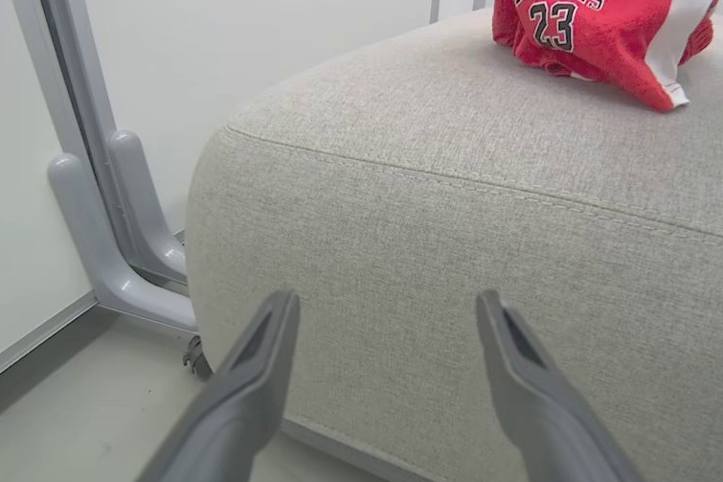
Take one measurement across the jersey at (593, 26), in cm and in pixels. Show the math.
Real span ≈ 14.3 cm
Edges: (491, 26), (712, 26)
Span in pixels = 712 − 491 = 221 px
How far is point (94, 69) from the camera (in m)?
0.484
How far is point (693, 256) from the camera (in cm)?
21.0
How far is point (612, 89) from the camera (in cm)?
28.5
